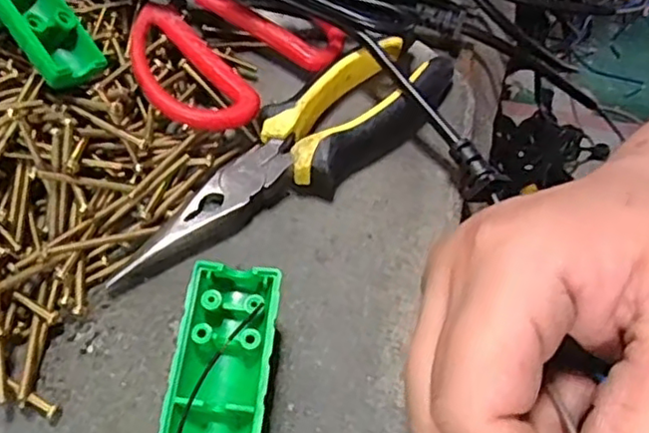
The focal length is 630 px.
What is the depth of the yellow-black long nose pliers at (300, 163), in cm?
29.1
